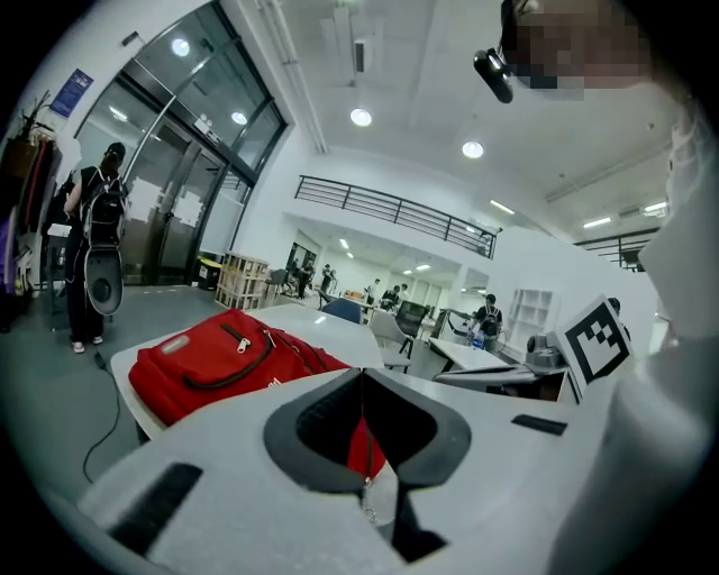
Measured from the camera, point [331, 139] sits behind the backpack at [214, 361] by 3.63 meters.
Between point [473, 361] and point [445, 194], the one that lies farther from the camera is point [445, 194].
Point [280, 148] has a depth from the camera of 3.03 meters.
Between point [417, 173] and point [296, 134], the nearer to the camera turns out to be point [296, 134].
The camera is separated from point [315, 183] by 4.16 meters.
